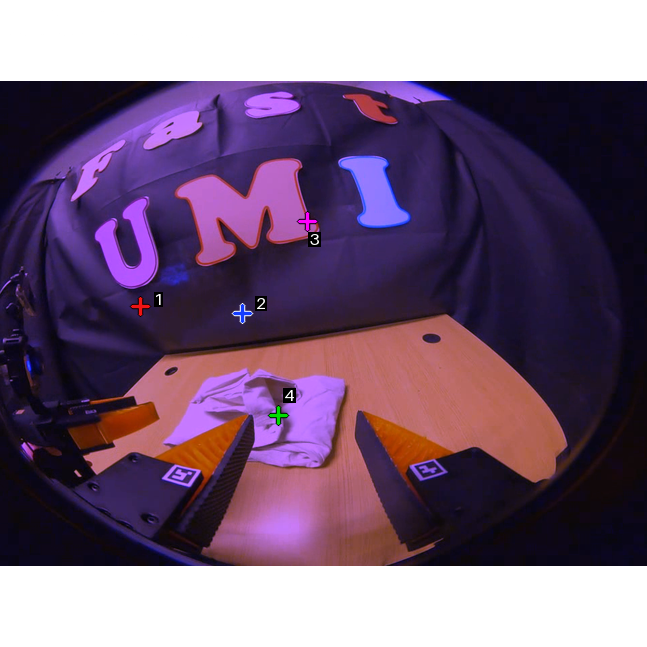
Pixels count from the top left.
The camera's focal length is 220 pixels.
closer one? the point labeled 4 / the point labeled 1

The nearer to the camera, of the point labeled 4 and the point labeled 1, is the point labeled 4.

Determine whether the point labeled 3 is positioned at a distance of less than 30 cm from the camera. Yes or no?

no

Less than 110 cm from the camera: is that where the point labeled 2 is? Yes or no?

yes

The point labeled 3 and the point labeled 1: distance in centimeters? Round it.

The point labeled 3 and the point labeled 1 sit about 63 cm from each other.

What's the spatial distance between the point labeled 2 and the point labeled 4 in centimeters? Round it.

The distance of the point labeled 2 from the point labeled 4 is about 40 cm.

